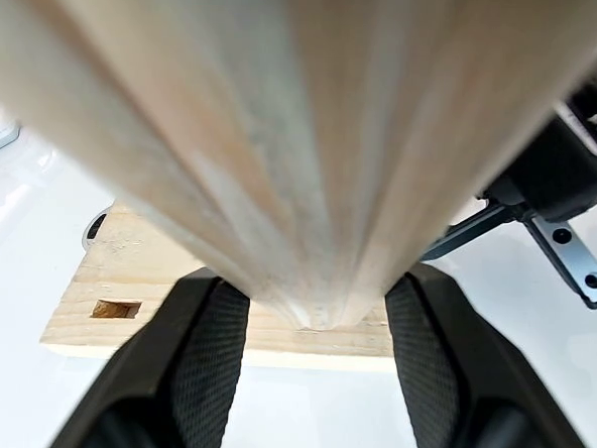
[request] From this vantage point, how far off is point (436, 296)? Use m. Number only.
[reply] 0.063
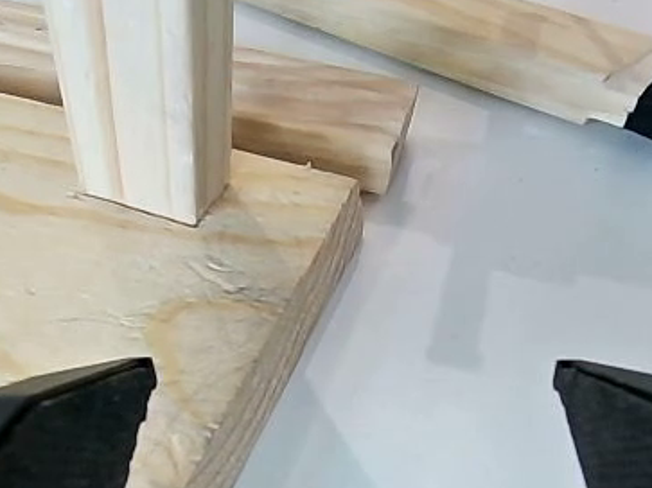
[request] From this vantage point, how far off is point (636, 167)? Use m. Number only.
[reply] 0.187
